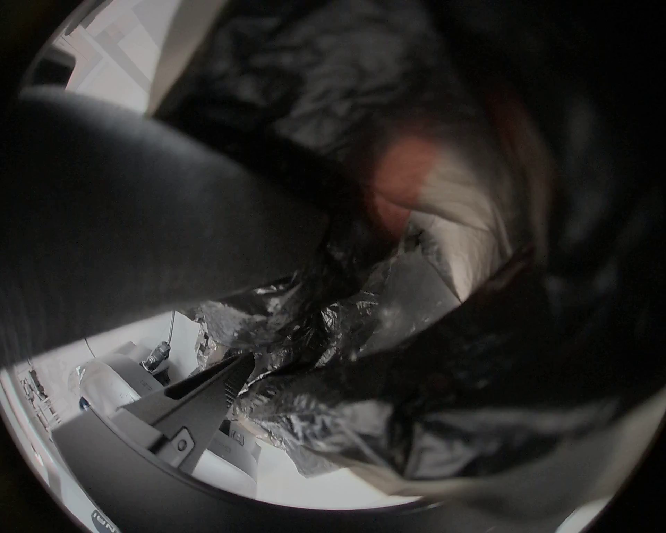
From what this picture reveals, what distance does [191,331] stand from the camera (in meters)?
0.326
